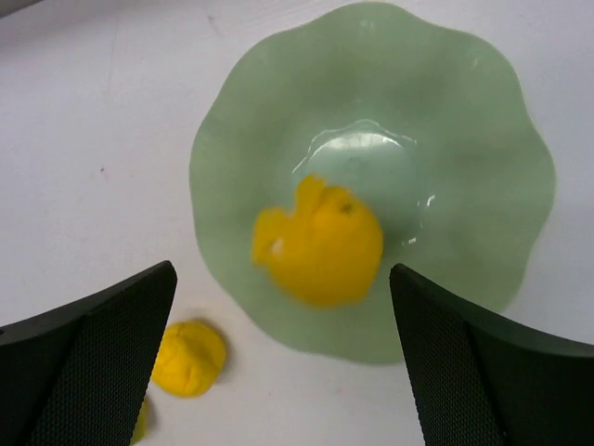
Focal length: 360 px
**Question:** What's the depth of the point at (440, 263) in this frame?
**Answer:** 25.5 centimeters

**Question:** how far away is the point at (42, 26) from the camera in this shot
**Answer:** 33.5 centimeters

**Question:** Find the distance between the point at (31, 189) and the camera.
**Answer:** 37.2 centimeters

**Question:** Looking at this photo, what's the depth of the point at (212, 225)?
**Answer:** 25.7 centimeters

**Question:** ok so the point at (436, 278) and the point at (342, 242), which one is further away from the camera in this shot
**Answer:** The point at (436, 278)

**Question:** Say how far the point at (440, 263) is from the point at (212, 225).
**Answer:** 16.3 centimeters

